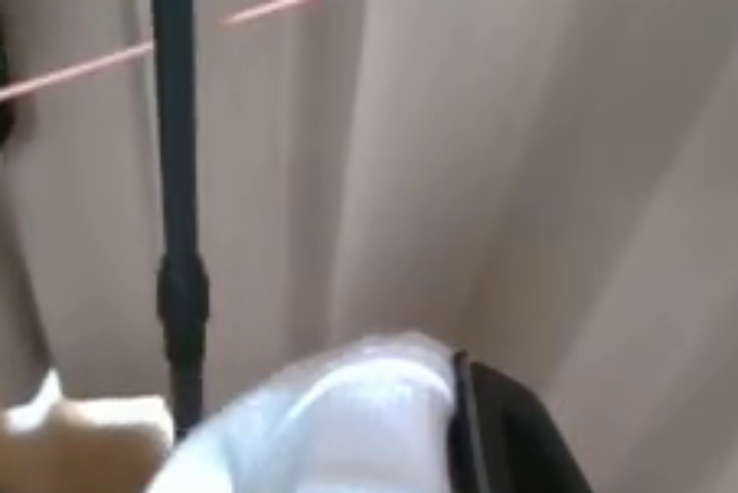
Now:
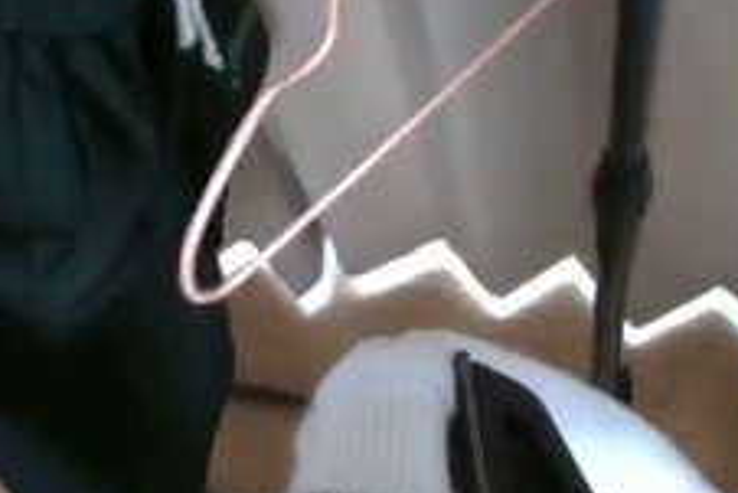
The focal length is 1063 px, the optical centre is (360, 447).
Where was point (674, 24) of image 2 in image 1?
[352, 238]
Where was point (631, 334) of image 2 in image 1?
out of view
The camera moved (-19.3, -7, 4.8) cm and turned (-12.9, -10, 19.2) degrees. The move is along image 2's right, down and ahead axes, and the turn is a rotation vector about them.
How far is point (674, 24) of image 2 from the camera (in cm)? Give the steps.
Same point in image 1: (352, 238)
Lens distortion: small
With the camera's turn undone = (352, 238) rotated by (12.9, 10, -19.2) degrees = (426, -42)
Parallax in x = 426 − 674 = -248 px
Pixels from centre = 426 − 360 = 66 px
Depth = (focal length × move right − pixels from centre × move ahead) ÷ parallax = (1063 × (-19.3) − 66 × 4.8) ÷ (-248) = (-20515.9 − 316.8) ÷ (-248) = -20832.7 ÷ (-248) = 84.0 cm
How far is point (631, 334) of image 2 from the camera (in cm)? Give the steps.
Same point in image 1: out of view, so can't triangulate
Depth ≈ 142.0 cm
